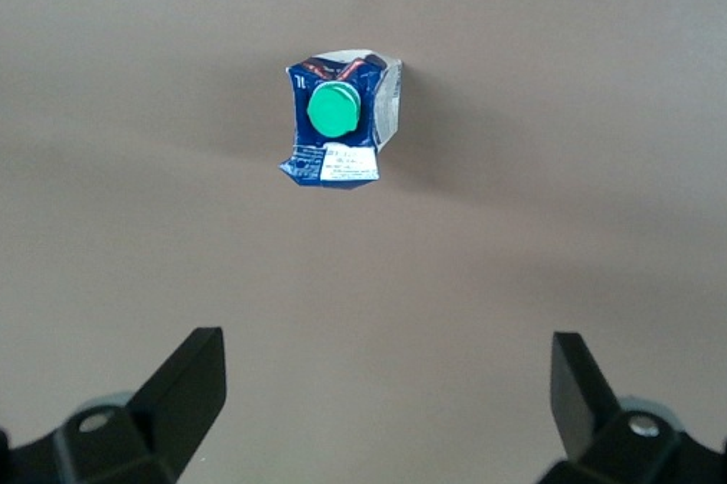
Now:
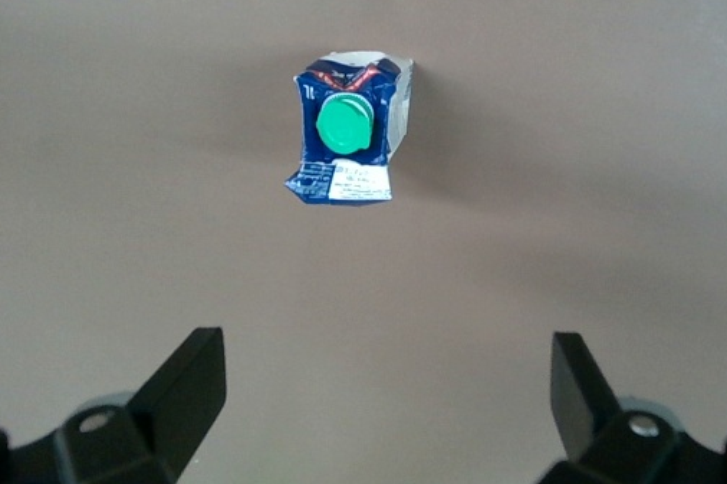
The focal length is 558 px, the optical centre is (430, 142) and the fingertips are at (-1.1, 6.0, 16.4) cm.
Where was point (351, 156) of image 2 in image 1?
[340, 139]
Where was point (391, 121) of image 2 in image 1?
[380, 113]
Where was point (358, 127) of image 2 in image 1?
[346, 111]
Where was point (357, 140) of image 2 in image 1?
[345, 123]
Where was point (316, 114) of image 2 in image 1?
[307, 101]
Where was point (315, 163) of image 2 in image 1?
[307, 146]
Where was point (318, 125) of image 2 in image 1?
[309, 111]
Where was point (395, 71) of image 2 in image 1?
[382, 65]
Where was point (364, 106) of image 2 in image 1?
[351, 93]
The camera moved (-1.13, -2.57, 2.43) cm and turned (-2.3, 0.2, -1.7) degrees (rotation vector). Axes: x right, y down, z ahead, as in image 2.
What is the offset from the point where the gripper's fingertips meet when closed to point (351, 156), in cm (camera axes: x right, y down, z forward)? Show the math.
In image 1: (340, 139)
Lens distortion: small
Without the rotation = (340, 139) rotated by (2.3, -0.2, 1.7) degrees = (338, 114)
Disparity in y = 114 - 156 = -42 px
Pixels from centre = 114 - 142 = -28 px
Depth = (focal length * move down - pixels from centre * move ahead) / disparity = (558 * (-2.57) - (-28) * 2.43) / (-42) = (-1434.06 - (-68.04)) / (-42) = -1366.02 / (-42) = 32.5 cm
Right of the camera = (x - centre x) * depth / focal length = (351 - 430) * 32.5 / 558 = -4.6 cm
Down from the camera = (y - centre y) * depth / focal length = (156 - 142) * 32.5 / 558 = 0.8 cm
From the fingertips = (right, down, depth) - fingertips = (-4.6, 0.8, 32.5) - (-1.1, 6.0, 16.4) = (-3.5, -5.2, 16.1) cm
Between the fingers? no
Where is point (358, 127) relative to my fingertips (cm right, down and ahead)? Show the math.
In image 1: (346, 111)
Lens distortion: small
Without the rotation = (346, 111) rotated by (2.3, -0.2, 1.7) degrees = (345, 86)
Disparity in y = 86 - 127 = -41 px
Pixels from centre = 86 - 142 = -56 px
Depth = (focal length * move down - pixels from centre * move ahead) / disparity = (558 * (-2.57) - (-56) * 2.43) / (-41) = (-1434.06 - (-136.08)) / (-41) = -1297.98 / (-41) = 31.7 cm
Right of the camera = (x - centre x) * depth / focal length = (358 - 430) * 31.7 / 558 = -4.1 cm
Down from the camera = (y - centre y) * depth / focal length = (127 - 142) * 31.7 / 558 = -0.9 cm
From the fingertips = (right, down, depth) - fingertips = (-4.1, -0.9, 31.7) - (-1.1, 6.0, 16.4) = (-3.0, -6.9, 15.3) cm
Between the fingers? no
